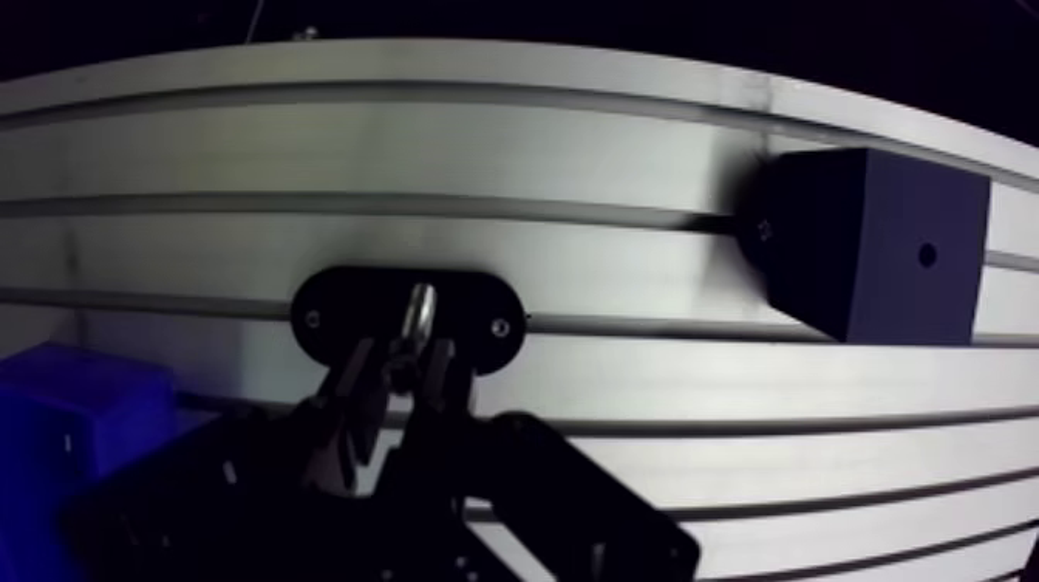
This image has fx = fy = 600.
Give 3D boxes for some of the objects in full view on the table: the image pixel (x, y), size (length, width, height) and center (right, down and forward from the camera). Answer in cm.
- black box: [852, 245], [9.6, 7.2, 7.1], [14.9, -2.3, 22.8] cm

